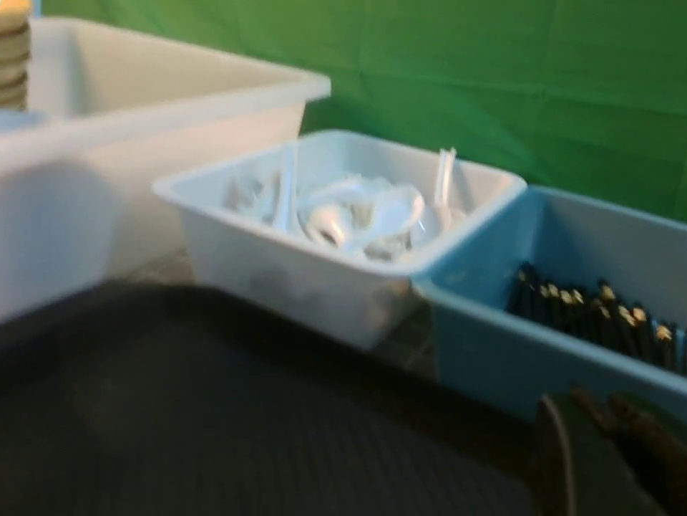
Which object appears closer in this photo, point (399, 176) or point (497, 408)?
point (497, 408)

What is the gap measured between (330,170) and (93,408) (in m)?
0.37

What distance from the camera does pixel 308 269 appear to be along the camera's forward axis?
17.82 inches

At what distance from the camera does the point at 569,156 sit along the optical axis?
0.65m

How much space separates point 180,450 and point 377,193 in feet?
0.92

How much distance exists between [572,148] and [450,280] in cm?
27.9

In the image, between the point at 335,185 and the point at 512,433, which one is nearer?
the point at 512,433

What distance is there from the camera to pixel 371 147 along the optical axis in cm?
69.8

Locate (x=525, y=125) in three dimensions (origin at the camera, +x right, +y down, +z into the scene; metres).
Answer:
(0.185, -0.135, 0.661)

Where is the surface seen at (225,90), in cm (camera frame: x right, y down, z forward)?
(-13.6, -19.3, 75.6)

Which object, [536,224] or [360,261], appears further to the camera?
[536,224]

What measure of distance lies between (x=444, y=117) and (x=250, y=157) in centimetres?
25.2

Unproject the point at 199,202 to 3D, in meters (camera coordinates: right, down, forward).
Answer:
(-0.111, -0.043, 0.502)

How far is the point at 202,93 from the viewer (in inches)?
30.54

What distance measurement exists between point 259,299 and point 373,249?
0.323ft

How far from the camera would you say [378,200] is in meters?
0.54

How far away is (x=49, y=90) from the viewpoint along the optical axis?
0.83 metres

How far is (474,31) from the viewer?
25.86 inches

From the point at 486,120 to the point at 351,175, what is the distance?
0.501ft

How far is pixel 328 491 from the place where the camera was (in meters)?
0.35

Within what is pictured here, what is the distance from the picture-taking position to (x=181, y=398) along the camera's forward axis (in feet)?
1.30
